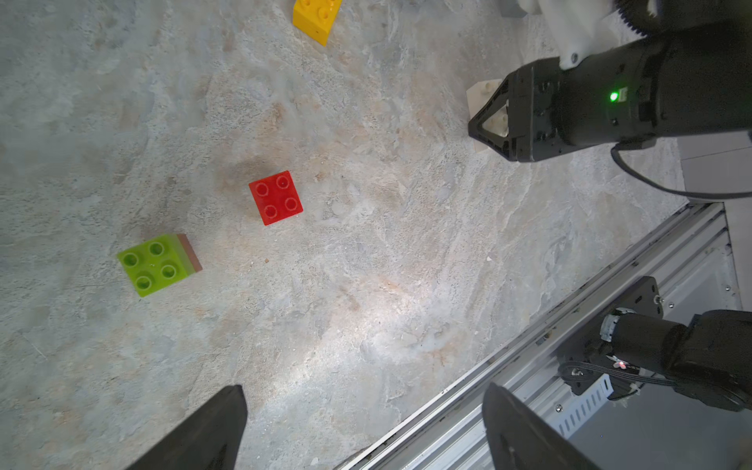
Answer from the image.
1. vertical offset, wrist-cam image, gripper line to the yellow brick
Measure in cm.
up by 14.4
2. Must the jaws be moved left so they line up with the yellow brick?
Yes.
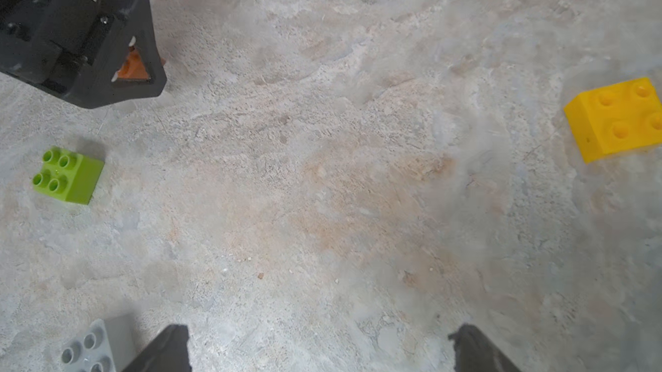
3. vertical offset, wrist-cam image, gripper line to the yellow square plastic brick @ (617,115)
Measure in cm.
up by 2.6
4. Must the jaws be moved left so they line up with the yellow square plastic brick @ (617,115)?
No.
